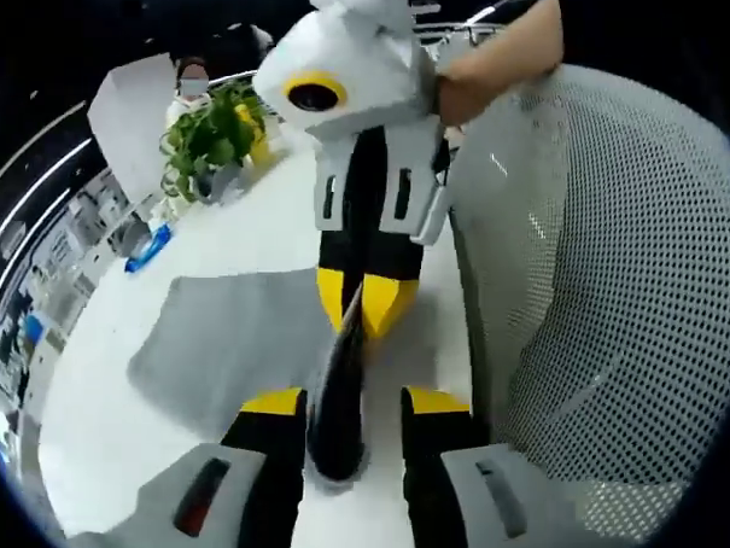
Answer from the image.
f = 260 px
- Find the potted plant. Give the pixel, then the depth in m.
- (210, 137), 0.497 m
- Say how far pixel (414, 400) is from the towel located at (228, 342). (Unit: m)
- 0.205 m.
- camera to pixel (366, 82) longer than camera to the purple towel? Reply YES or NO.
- No purple towel visible.
